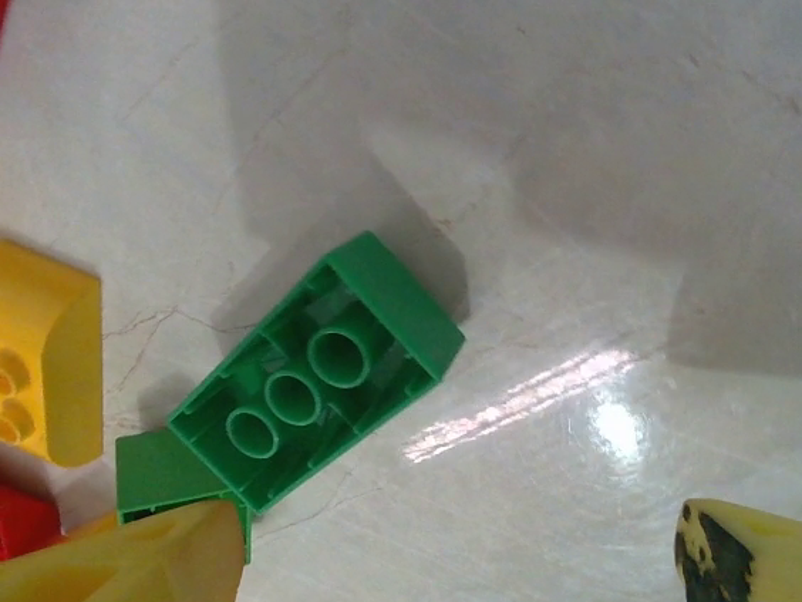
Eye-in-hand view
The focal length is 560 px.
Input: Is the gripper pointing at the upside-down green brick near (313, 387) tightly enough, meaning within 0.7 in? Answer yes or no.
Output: No.
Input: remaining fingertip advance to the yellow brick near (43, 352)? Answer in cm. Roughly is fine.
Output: 5
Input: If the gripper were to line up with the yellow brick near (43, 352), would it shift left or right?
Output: left
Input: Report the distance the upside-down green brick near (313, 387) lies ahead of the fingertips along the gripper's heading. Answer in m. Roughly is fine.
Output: 0.03
